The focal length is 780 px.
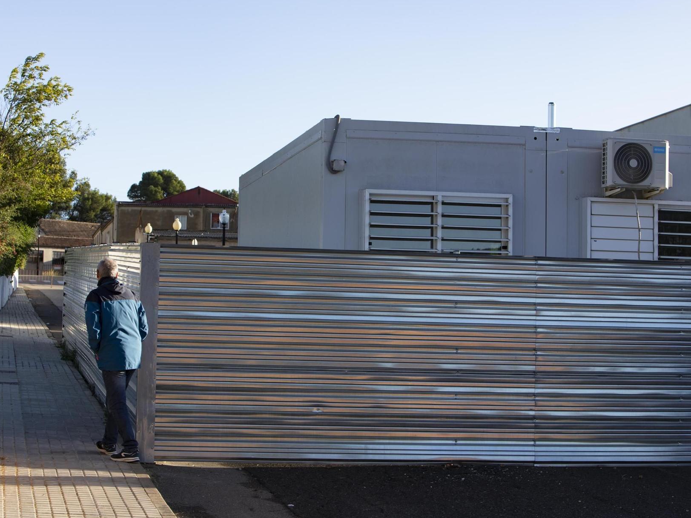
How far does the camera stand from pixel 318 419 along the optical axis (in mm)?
6810

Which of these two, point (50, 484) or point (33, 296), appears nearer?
point (50, 484)

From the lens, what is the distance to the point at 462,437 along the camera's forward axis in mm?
7013

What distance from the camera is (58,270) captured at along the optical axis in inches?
2887

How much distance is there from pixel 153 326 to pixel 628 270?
14.4 feet

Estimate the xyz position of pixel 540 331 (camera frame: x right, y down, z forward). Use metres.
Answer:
(1.80, 0.67, 7.19)

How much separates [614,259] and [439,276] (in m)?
1.90

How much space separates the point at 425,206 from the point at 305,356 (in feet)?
9.20

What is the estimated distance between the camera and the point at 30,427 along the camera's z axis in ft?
25.5

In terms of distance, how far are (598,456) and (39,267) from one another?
68.9 meters

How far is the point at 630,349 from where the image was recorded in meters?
7.31

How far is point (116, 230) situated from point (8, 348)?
4663 cm

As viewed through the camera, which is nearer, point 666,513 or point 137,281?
point 666,513

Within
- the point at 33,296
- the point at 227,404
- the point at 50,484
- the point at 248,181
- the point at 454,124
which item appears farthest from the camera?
the point at 33,296

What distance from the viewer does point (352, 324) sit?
22.6 feet

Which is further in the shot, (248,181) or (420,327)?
(248,181)

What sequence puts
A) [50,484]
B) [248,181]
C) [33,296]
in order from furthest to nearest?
[33,296] → [248,181] → [50,484]

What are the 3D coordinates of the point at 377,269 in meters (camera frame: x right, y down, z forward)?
(0.29, 0.09, 6.95)

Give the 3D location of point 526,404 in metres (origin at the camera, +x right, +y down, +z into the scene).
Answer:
(1.67, 1.34, 7.14)

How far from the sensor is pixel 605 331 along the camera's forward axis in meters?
7.27

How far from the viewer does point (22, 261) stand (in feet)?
84.5

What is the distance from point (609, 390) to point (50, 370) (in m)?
8.79

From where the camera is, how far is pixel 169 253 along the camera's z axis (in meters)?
6.67
